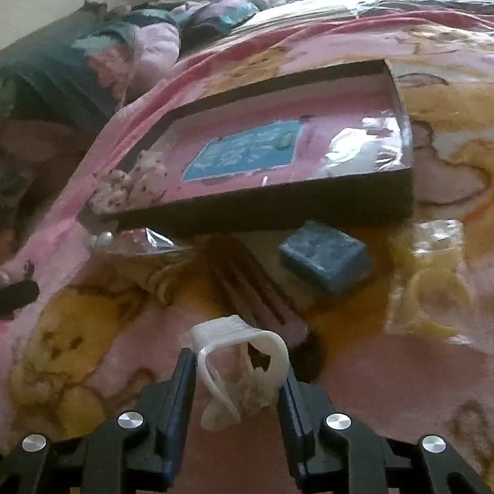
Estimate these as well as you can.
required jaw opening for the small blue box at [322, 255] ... 5 cm.
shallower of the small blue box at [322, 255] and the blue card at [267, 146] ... The small blue box.
